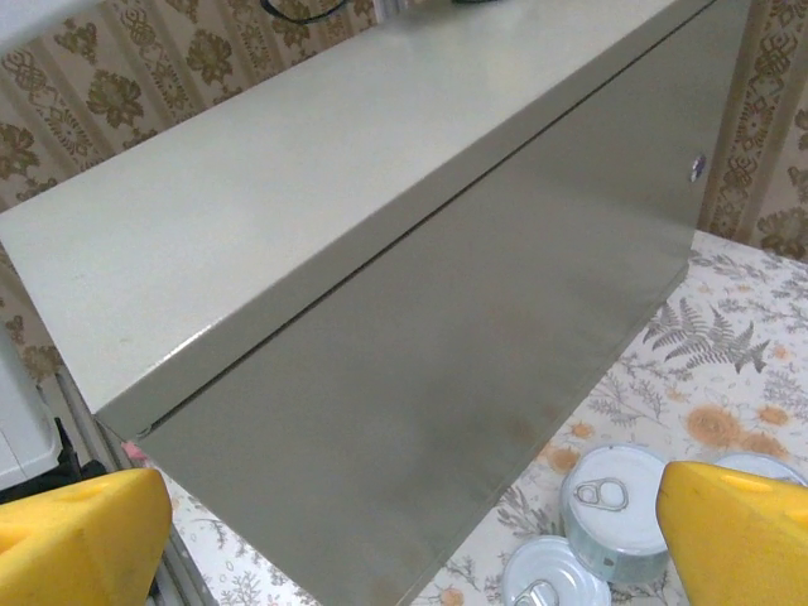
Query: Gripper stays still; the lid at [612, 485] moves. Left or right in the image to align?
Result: Left
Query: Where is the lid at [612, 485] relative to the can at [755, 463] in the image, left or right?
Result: Left
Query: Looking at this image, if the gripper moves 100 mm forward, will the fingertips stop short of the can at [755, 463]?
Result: Yep
